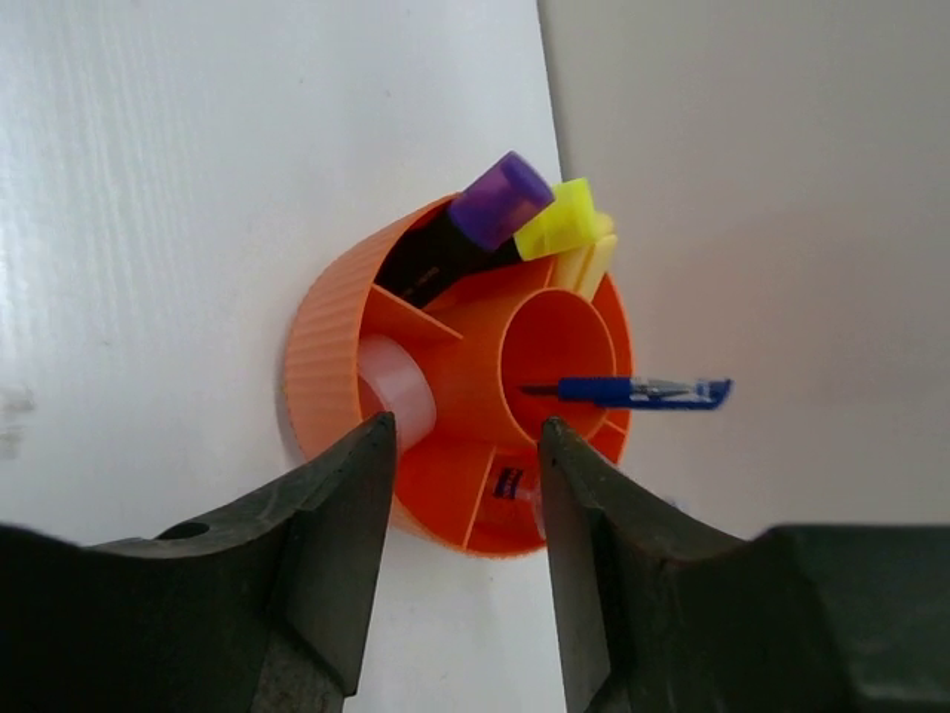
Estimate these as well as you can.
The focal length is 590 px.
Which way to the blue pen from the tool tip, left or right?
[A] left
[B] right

[B]

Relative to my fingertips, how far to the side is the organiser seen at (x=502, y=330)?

Right: 10 millimeters.

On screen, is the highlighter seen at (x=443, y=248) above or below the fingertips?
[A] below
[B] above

[B]

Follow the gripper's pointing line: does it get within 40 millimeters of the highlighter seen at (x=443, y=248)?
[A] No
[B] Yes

[B]

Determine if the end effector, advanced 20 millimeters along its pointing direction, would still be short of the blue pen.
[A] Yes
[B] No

[A]

